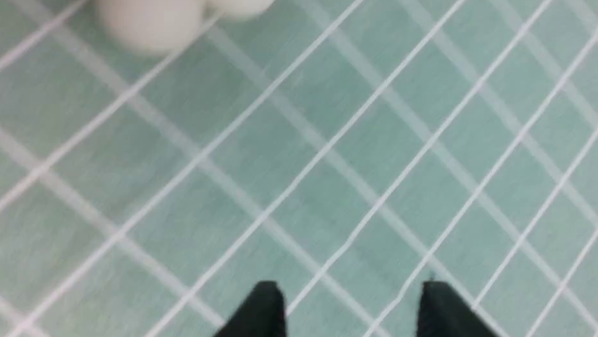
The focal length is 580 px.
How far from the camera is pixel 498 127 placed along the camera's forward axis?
32.0 centimetres

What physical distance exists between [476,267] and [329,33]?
146 mm

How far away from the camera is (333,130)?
0.28m

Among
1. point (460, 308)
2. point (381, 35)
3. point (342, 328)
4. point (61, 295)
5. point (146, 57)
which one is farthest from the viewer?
point (381, 35)

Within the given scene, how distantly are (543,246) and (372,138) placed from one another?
0.409 ft

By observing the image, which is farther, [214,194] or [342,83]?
[342,83]

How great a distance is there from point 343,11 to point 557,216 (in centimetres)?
17.2

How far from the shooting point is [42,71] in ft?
0.79

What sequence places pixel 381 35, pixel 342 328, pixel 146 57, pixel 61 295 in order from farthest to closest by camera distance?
pixel 381 35
pixel 342 328
pixel 146 57
pixel 61 295

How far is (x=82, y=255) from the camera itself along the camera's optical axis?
23.9cm

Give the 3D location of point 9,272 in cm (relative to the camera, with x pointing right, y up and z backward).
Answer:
(-10.9, -3.9, -23.0)

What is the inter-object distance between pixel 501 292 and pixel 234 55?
189mm

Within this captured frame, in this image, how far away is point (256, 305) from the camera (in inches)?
4.05

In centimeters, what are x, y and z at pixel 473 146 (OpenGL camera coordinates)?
(9.5, 1.2, -31.3)

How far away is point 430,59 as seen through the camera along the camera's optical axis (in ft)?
1.01

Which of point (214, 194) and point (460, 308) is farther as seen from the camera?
point (214, 194)

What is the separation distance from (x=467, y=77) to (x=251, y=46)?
0.400 ft

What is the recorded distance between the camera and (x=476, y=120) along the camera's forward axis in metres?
0.32

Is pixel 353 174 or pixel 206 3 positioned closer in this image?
pixel 206 3

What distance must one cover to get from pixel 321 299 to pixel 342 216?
41 mm

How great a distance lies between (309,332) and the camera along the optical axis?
270mm

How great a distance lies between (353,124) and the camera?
0.942ft

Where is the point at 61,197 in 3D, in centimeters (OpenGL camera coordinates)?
(-9.3, -1.1, -23.8)
